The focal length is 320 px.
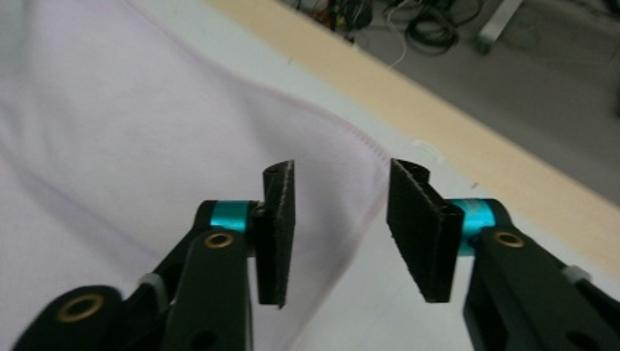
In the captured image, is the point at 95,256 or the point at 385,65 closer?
the point at 95,256

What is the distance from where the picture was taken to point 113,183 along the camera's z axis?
237 mm

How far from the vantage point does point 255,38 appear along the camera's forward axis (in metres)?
0.323

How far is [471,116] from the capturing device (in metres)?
1.142

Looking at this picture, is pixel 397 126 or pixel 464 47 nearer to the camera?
pixel 397 126

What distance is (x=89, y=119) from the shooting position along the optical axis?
266 mm

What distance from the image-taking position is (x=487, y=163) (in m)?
0.268

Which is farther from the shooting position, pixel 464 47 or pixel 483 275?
pixel 464 47

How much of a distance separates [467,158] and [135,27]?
0.349 metres

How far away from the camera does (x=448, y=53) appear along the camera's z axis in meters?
1.294

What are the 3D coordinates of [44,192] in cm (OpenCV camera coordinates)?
(-19.5, 1.3, 23.2)

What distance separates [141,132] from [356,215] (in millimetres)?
187

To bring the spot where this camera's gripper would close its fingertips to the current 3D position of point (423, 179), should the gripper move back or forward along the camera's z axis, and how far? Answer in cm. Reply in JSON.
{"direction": "back", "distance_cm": 2.3}

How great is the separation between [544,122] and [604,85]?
34.7 cm

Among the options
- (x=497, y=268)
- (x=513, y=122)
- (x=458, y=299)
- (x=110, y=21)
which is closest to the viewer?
(x=497, y=268)

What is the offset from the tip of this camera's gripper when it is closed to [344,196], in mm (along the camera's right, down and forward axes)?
(17, 10, 126)

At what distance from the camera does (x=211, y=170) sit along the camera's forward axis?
0.245 m

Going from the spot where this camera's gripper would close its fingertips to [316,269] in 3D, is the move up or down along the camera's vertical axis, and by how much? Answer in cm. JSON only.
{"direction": "down", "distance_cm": 5.6}

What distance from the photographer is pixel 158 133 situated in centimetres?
26.1

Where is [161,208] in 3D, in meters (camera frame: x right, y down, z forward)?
(-0.106, 0.024, 0.228)

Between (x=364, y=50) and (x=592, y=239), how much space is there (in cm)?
120.9

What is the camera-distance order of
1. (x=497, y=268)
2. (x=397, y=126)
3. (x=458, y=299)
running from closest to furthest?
(x=497, y=268), (x=458, y=299), (x=397, y=126)

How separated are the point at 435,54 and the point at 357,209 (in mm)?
1269

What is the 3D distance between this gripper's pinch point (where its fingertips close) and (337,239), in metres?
0.116

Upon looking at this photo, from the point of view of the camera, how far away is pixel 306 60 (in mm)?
318

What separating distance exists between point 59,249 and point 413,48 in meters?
1.369

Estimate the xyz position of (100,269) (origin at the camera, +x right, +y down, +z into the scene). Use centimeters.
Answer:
(-13.7, 6.2, 20.6)
